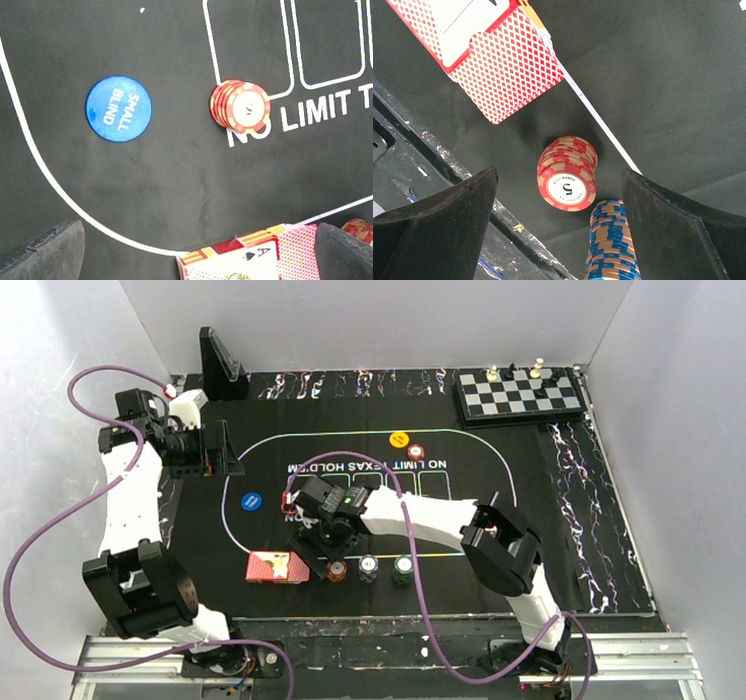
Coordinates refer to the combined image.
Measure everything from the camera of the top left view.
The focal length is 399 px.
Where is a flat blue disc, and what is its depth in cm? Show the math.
Location: (119, 107)
Endpoints: (118, 75), (118, 142)
Size in the image = 142 - 75 = 67 px
Physical size ≈ 5.0 cm
Distance from the camera = focal length · physical size / size in the image = 399 · 5.0 / 67 = 29.8 cm
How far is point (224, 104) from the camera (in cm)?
31.7
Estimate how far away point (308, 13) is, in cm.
33.9
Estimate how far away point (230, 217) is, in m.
0.36
